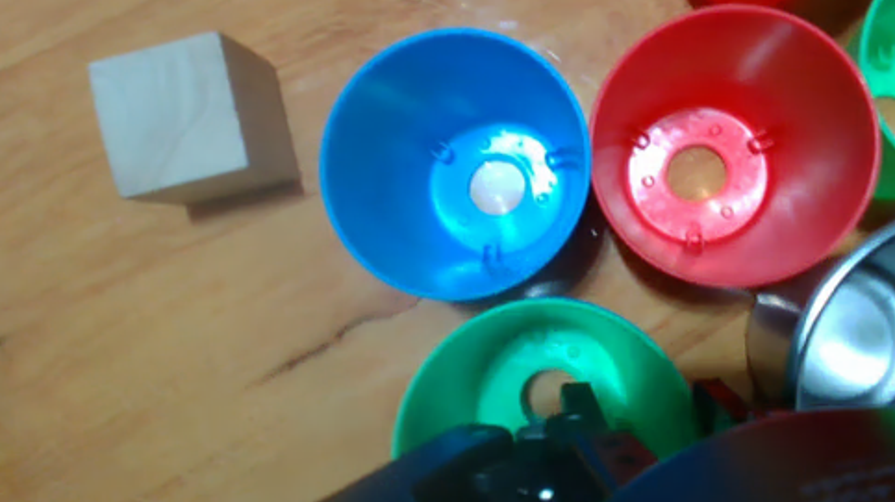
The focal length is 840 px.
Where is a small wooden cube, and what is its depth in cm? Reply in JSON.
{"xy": [188, 93], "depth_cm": 28.1}
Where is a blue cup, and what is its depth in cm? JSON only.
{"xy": [454, 143], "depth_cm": 32.3}
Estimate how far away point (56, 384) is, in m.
0.334
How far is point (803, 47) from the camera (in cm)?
23.5
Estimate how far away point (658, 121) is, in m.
0.319
